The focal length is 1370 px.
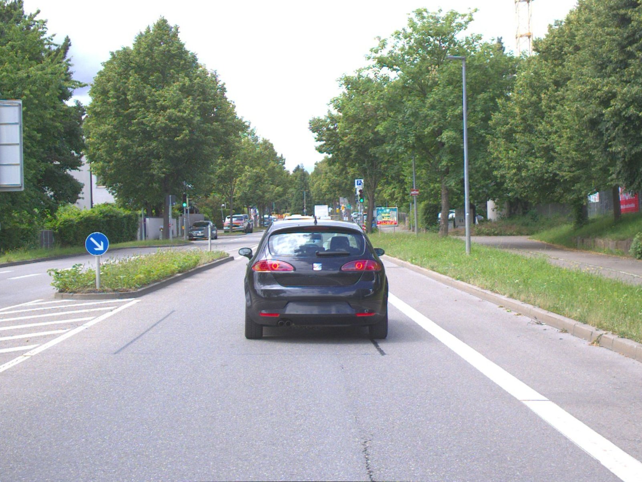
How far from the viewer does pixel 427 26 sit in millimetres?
64615

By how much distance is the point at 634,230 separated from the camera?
5514 cm

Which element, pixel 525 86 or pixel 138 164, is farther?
pixel 138 164

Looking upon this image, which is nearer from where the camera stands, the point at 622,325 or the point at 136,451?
the point at 136,451

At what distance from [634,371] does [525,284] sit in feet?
34.5

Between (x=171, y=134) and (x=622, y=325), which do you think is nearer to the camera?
(x=622, y=325)

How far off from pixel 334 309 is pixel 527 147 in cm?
4589

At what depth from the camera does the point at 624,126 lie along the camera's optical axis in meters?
41.6

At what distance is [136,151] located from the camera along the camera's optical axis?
78648 mm

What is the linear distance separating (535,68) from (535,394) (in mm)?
50784

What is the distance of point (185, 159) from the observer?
3100 inches

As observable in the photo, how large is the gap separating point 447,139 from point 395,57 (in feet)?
17.8

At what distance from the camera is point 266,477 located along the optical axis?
25.8ft

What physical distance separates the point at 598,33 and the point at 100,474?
45356 millimetres

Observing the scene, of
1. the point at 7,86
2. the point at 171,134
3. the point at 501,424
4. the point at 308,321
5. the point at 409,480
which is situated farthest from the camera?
the point at 171,134

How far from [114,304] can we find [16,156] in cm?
3217

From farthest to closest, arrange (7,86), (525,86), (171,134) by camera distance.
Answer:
(171,134)
(525,86)
(7,86)

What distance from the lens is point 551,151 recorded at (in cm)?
5814

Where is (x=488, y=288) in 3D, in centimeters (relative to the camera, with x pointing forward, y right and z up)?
(2555, 311, -88)

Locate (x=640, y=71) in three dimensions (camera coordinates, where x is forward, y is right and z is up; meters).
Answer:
(41.25, 9.54, 5.02)

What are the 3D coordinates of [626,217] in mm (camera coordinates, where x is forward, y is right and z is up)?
(60428, 13364, 996)

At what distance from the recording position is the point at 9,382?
12.2 metres

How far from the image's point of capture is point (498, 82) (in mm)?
64772
